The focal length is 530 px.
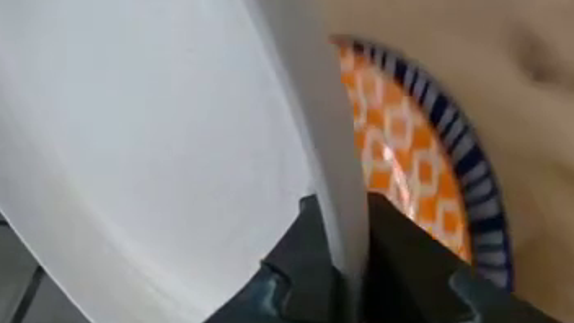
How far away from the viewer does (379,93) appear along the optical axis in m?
0.22

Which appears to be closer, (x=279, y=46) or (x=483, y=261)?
(x=279, y=46)

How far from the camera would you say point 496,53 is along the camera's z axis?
227 millimetres

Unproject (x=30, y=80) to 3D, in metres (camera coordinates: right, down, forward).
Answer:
(-0.082, -0.026, 0.170)

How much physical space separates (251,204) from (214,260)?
1.09 inches

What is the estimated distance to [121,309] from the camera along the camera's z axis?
171 millimetres

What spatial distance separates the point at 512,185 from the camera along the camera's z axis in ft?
0.72

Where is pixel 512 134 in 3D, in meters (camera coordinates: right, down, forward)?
(0.095, -0.011, 0.220)

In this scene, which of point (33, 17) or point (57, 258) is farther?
point (57, 258)

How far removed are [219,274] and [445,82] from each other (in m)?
0.15

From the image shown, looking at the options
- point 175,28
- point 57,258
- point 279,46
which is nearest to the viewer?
point 279,46

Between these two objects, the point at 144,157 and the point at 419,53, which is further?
the point at 419,53

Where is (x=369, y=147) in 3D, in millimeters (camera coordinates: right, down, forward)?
(36, -6, 230)

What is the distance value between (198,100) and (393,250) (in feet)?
0.22

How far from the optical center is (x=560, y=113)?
0.21 meters

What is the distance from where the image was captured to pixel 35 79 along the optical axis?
0.17 metres

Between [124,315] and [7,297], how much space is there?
7.962 feet

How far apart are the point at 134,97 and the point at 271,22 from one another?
0.09 metres

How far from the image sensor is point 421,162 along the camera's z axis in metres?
0.20

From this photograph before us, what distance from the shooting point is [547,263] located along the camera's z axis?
0.21 m

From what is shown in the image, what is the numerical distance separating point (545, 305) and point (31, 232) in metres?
0.19

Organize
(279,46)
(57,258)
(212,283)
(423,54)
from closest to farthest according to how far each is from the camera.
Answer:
1. (279,46)
2. (212,283)
3. (57,258)
4. (423,54)

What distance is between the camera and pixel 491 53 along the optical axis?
22.8 centimetres
